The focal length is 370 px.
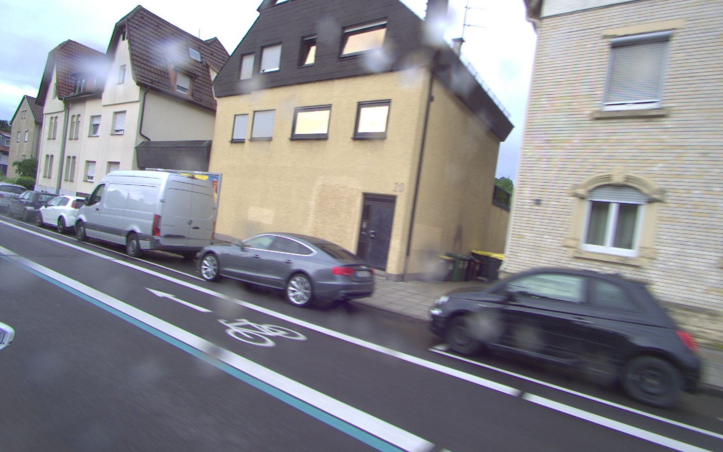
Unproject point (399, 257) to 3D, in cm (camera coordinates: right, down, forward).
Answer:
(117, 68, 1199)

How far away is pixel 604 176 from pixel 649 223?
1397 millimetres

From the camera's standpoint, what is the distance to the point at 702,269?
25.8ft

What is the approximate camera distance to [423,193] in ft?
42.3

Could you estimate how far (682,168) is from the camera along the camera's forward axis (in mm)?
8140

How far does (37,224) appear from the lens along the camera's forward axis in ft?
52.6

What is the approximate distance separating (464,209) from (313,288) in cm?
1058

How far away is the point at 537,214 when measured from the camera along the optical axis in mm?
9750

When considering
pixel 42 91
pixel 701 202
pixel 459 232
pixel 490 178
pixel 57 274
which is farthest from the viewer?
pixel 42 91

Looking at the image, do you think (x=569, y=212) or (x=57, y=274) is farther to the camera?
(x=569, y=212)

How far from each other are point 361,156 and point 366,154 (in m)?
0.21

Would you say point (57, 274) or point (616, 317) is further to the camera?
point (57, 274)

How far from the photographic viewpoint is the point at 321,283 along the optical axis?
7270 millimetres

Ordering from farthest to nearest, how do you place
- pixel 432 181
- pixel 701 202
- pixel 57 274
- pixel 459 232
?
pixel 459 232, pixel 432 181, pixel 701 202, pixel 57 274

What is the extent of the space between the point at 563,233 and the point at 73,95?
3398 cm

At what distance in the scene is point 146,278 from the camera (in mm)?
8239

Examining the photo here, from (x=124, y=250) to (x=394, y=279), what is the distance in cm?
895

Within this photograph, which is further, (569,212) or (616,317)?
(569,212)

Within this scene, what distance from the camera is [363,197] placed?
511 inches

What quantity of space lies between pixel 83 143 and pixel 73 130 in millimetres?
3084

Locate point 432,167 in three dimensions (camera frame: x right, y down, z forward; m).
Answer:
(2.43, -2.35, 13.10)

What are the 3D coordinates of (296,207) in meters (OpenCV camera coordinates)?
(-2.64, -1.08, 14.68)

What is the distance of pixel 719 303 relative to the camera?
7.70 meters
